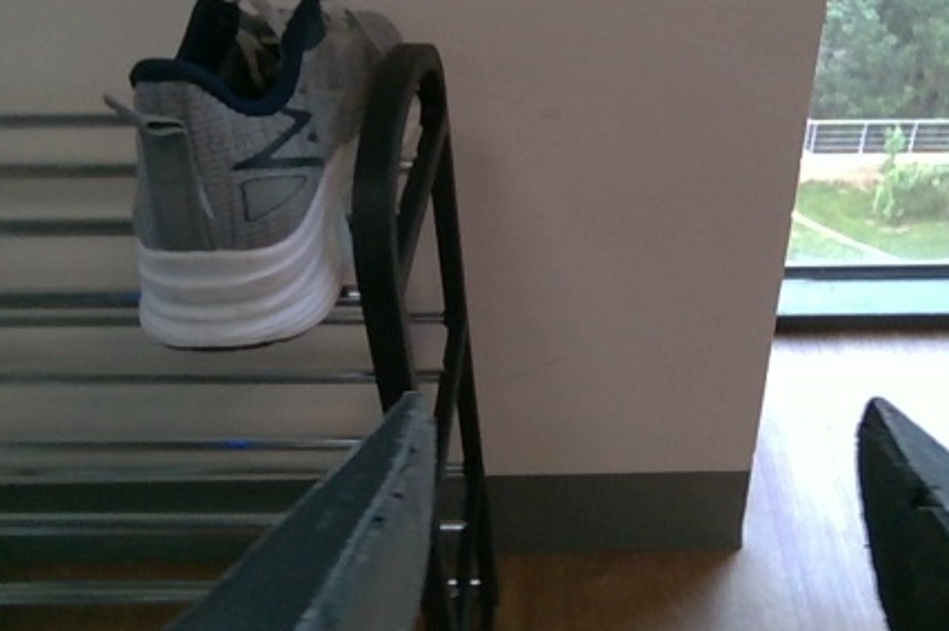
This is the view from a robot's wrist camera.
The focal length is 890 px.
How far past the fingertips, in the pointing direction, is the sneaker at x=247, y=118 (cm)? Tell me briefly. 22.4 cm in the pointing direction.
How should I move, left or right, to get my gripper in line with the sneaker at x=247, y=118? Tell me briefly. Left, I think.
